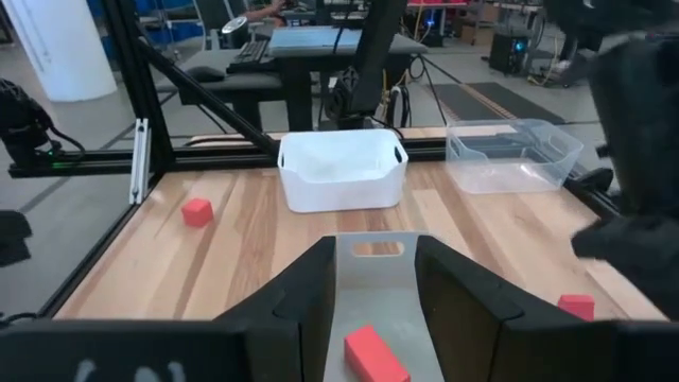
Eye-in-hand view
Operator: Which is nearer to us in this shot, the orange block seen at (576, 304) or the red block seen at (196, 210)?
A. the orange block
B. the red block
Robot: A. the orange block
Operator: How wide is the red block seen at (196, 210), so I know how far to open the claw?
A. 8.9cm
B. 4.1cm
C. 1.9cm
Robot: B. 4.1cm
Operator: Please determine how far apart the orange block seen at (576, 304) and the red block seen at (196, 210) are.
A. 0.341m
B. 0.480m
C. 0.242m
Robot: B. 0.480m
